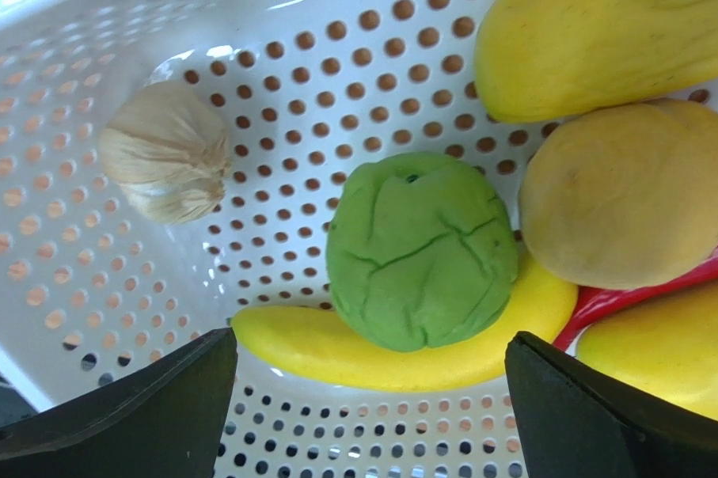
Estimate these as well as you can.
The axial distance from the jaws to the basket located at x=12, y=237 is 1.6 in.
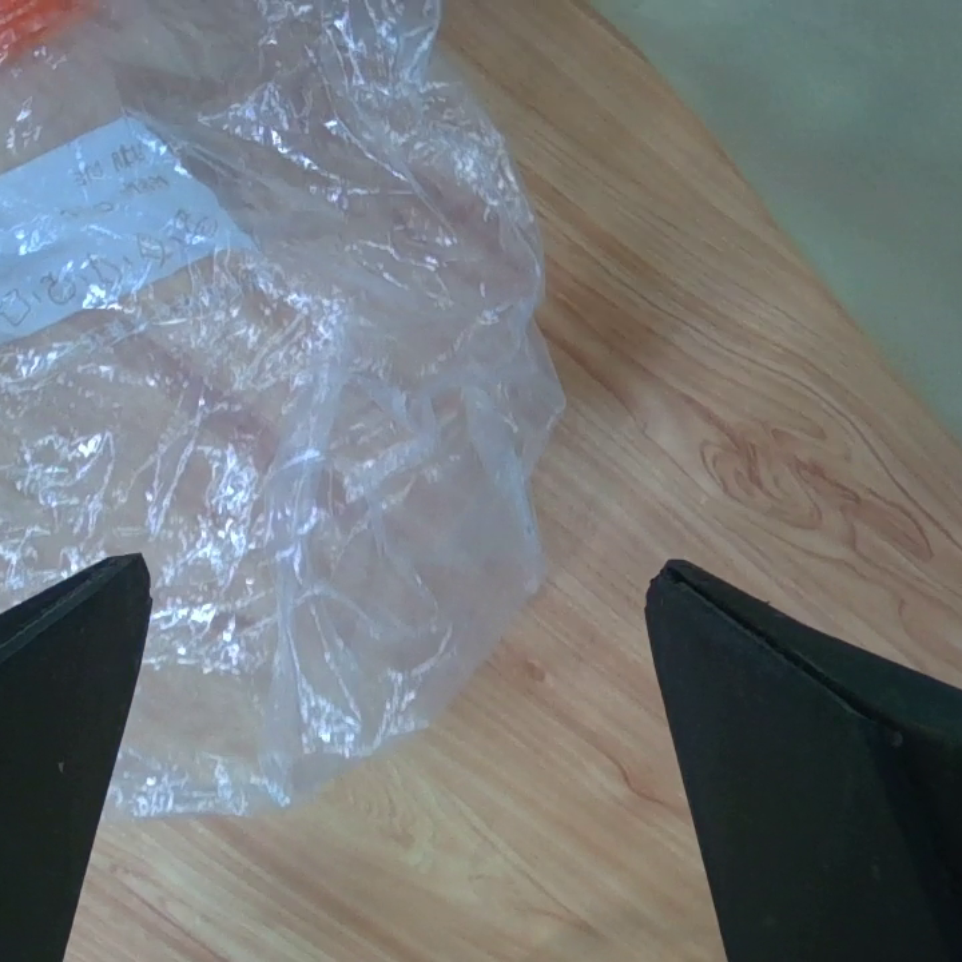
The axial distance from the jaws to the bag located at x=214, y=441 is 4.5 in.
